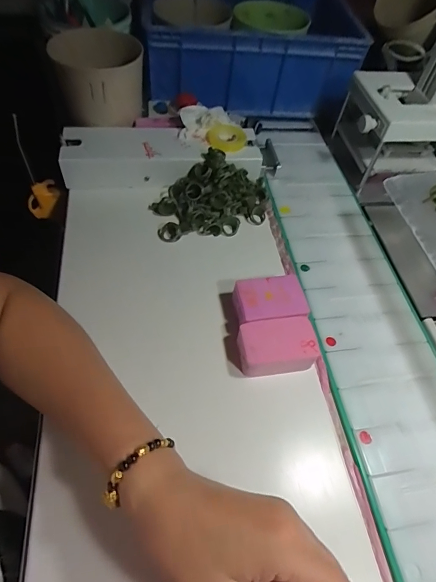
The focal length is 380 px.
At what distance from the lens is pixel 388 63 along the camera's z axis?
0.574 m

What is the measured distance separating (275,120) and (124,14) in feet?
0.859

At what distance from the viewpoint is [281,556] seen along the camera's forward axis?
0.195 m

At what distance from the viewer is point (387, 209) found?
530mm

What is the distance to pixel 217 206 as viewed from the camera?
1.530ft

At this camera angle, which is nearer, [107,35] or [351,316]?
[351,316]

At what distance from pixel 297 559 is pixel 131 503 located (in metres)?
0.097

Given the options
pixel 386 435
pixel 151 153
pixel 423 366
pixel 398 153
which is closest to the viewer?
pixel 386 435

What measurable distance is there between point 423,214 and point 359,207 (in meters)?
0.134

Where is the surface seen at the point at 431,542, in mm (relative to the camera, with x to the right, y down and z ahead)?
(163, 192, 292)

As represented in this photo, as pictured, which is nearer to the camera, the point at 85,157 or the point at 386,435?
the point at 386,435

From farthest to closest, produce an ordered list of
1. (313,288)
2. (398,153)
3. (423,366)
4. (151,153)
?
(398,153) > (151,153) > (313,288) > (423,366)

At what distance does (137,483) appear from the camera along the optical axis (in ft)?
0.752

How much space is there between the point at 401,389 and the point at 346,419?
0.064m

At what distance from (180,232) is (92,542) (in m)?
0.307

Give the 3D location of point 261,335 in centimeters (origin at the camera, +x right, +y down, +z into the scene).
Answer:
(4.2, 4.2, 36.3)

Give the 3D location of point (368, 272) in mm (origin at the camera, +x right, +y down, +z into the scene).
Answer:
(174, -22, 443)

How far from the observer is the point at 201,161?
48.0 centimetres

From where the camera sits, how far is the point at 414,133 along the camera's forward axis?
1.520 feet

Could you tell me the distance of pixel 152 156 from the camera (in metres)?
0.473

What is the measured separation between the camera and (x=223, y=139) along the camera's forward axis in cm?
49.6

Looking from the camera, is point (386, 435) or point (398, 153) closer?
point (386, 435)

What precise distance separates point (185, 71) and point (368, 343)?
442 mm
